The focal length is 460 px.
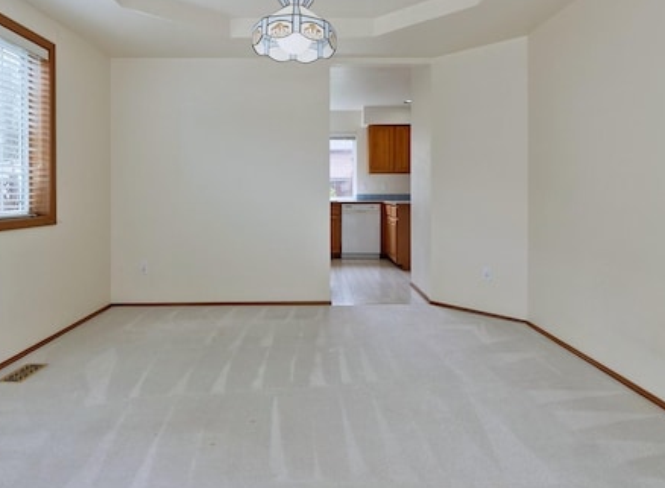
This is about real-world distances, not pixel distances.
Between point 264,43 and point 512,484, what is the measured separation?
2.27m

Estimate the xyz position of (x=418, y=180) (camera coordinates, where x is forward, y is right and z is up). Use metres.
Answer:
(4.84, 0.88, 0.68)

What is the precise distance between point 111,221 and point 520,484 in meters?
3.76

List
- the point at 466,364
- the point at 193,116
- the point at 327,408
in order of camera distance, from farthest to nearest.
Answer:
the point at 193,116, the point at 466,364, the point at 327,408

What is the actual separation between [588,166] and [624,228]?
507 mm

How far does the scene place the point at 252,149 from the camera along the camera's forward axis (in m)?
4.19

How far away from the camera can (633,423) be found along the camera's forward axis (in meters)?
2.28

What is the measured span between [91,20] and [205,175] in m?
1.58

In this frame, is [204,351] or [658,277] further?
[204,351]

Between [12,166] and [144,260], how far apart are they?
1.57 meters

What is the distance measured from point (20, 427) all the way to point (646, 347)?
10.1 ft

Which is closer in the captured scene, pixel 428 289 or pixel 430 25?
pixel 430 25

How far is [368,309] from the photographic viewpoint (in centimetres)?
422

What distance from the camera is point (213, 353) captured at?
300 cm

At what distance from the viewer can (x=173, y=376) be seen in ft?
8.56

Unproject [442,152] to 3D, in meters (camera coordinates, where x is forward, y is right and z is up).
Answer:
(4.23, 0.99, 0.85)

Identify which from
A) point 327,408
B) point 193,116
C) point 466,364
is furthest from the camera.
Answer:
point 193,116

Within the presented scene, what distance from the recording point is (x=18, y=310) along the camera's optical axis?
2.81 m

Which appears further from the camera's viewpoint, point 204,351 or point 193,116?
point 193,116

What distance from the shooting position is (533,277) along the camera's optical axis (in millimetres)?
3808

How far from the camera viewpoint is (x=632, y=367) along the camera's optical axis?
269 centimetres

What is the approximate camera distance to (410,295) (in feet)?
16.0

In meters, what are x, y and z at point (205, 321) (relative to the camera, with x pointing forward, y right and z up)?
(3.73, -1.05, -0.62)
